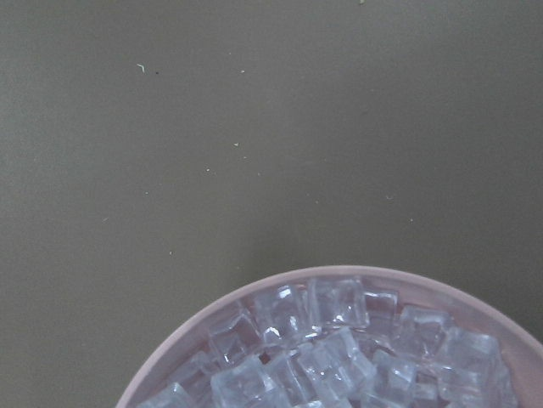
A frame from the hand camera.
The distance between the lens and the point at (x=526, y=385) is 16.5 cm.
The point at (x=489, y=186) appears at a camera distance of 24.5 cm.
Measured point to point, the point at (x=398, y=133) and the point at (x=76, y=317) are 24.0 cm apart.
The real-world distance between the point at (x=394, y=256) and the point at (x=489, y=186) is approximately 7.3 cm.
The point at (x=504, y=185) has a depth from the camera of 24.5 cm.
The point at (x=398, y=133) has a depth from the camera of 25.3 cm.
